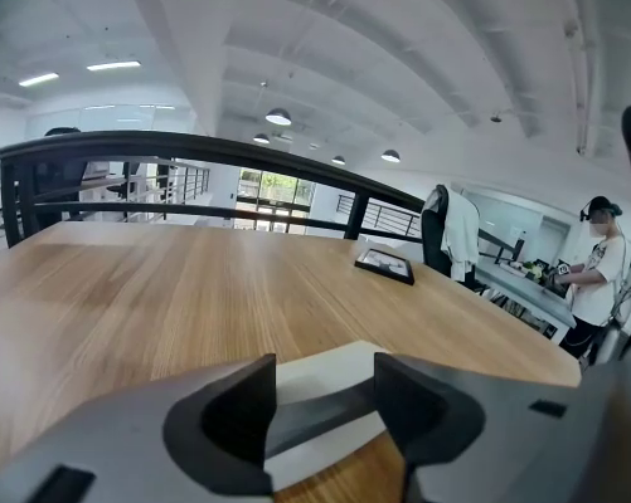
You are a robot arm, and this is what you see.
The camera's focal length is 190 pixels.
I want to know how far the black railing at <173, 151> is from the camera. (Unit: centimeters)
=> 47.4 cm
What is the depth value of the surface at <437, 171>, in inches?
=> 163.0 in
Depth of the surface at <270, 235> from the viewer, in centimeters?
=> 56.4 cm
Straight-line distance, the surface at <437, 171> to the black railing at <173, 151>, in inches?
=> 212.1 in
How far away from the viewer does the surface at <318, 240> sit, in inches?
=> 24.5 in
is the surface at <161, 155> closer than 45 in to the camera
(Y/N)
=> Y
